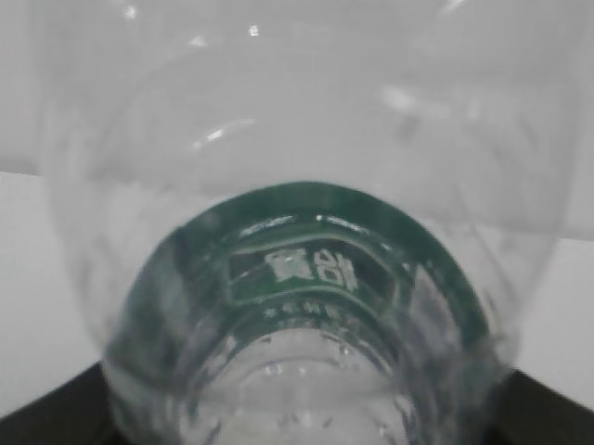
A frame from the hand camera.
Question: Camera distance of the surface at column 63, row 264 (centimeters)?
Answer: 33.1 centimeters

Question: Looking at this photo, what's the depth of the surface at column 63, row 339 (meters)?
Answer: 0.271 meters

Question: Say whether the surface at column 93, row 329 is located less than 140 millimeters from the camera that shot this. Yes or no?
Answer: no

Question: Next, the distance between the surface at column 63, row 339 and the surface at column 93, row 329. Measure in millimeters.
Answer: 16 millimeters

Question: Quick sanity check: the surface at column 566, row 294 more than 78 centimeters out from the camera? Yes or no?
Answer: no

